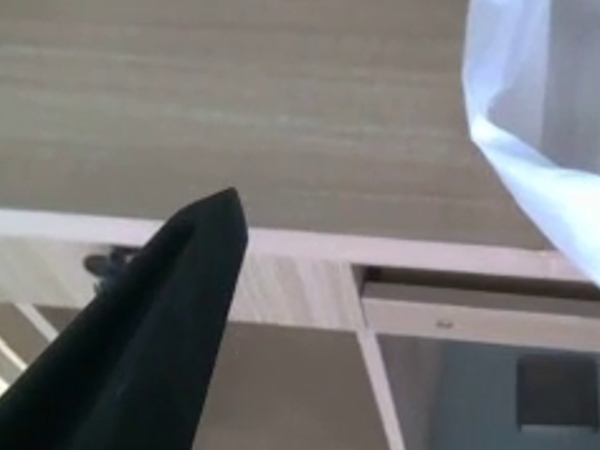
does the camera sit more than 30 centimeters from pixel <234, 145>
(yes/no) yes
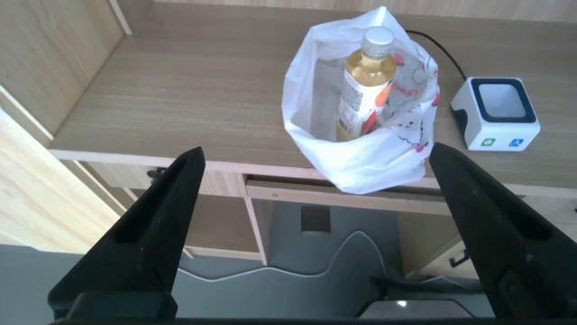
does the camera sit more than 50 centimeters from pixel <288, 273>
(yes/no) yes
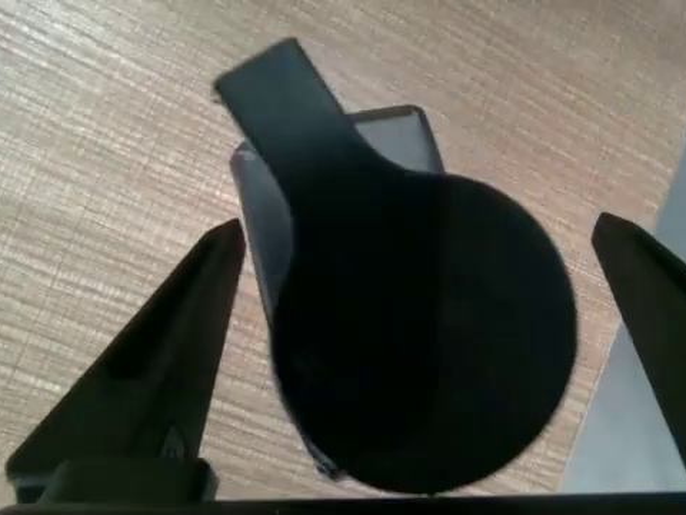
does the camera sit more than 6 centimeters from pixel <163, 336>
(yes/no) yes
